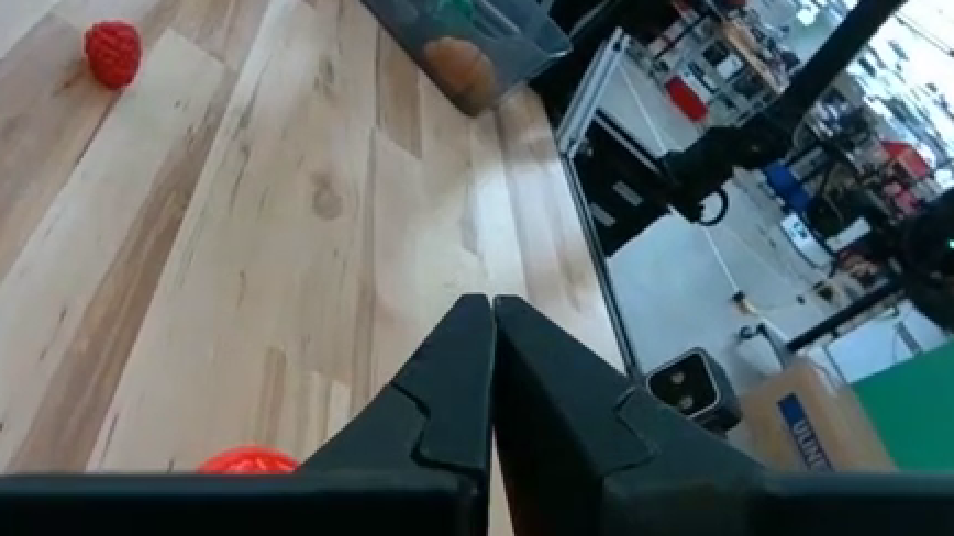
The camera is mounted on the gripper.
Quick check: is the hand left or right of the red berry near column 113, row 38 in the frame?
Right
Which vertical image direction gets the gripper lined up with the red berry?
Up
